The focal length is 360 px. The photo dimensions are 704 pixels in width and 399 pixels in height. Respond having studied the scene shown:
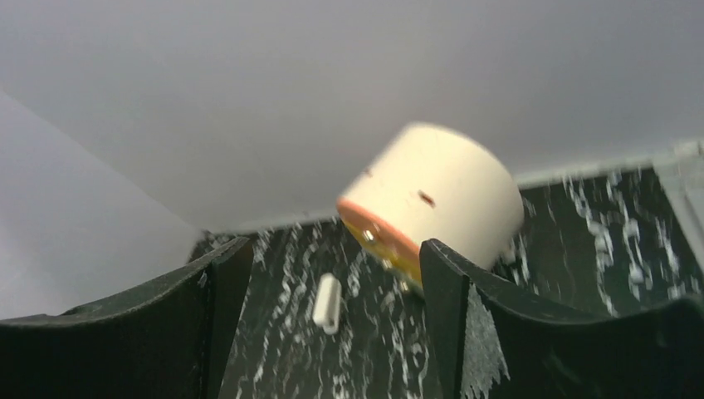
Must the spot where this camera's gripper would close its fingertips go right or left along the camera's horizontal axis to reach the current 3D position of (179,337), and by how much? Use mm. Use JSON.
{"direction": "left", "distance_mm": 34}

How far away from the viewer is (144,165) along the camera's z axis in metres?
0.880

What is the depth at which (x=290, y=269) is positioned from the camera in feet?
2.740

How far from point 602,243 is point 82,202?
1.066m

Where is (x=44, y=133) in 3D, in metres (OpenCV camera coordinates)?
(-0.686, -0.155, 0.792)

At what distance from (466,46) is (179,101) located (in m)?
0.534

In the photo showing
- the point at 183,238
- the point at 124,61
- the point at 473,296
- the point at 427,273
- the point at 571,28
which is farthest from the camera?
the point at 183,238

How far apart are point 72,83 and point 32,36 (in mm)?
94

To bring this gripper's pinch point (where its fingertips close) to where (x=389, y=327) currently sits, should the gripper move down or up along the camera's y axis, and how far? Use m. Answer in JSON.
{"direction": "down", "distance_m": 0.203}

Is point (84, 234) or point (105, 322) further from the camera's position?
point (84, 234)

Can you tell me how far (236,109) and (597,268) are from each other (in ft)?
2.207

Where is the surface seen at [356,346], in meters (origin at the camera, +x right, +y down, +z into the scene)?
(0.007, 0.256, 0.644)

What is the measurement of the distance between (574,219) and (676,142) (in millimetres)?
203

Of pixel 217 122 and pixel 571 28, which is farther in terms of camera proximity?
pixel 217 122

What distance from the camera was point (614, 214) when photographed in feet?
1.883

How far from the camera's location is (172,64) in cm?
63.3

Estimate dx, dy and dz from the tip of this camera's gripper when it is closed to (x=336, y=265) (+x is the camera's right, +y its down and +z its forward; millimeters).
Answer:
(-27, 117, 630)

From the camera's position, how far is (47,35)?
24.71 inches

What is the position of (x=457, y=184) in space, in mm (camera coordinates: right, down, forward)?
(134, -24, 461)

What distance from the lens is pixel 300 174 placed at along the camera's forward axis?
80.5cm

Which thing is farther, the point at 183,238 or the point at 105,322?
the point at 183,238

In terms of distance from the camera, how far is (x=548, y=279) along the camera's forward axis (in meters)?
0.563

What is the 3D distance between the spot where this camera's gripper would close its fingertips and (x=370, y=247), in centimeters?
43.7

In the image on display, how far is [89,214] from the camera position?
84.7cm

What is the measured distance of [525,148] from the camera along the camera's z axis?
0.645 meters

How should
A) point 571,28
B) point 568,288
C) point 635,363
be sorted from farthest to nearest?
point 568,288 → point 571,28 → point 635,363

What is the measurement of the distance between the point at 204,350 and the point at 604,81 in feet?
2.061
